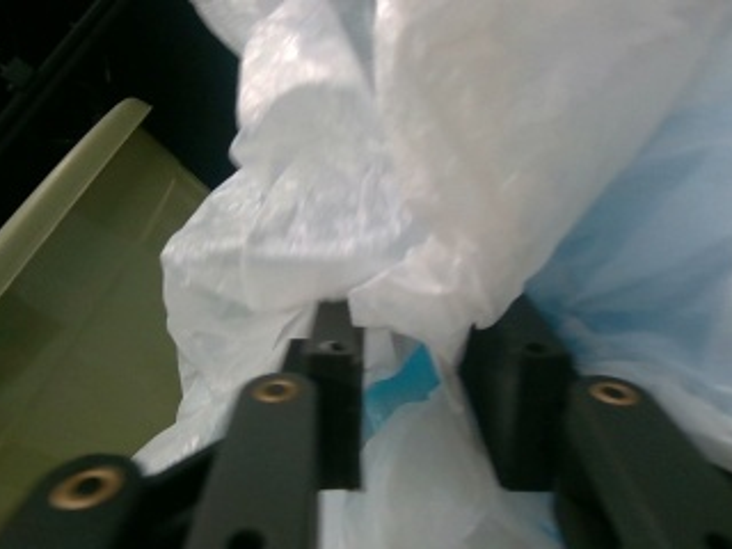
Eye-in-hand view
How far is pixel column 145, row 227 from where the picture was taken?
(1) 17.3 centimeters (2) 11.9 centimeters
1
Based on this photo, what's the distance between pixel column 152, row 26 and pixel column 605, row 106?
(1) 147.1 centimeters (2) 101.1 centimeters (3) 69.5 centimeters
2
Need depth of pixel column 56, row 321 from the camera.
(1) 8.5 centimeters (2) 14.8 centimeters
2
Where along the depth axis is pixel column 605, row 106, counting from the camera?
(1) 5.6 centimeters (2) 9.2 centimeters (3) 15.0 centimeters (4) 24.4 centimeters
2
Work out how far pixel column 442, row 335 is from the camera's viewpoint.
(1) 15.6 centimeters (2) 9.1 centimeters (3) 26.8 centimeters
2
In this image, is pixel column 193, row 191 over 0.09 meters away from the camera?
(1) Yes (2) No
1
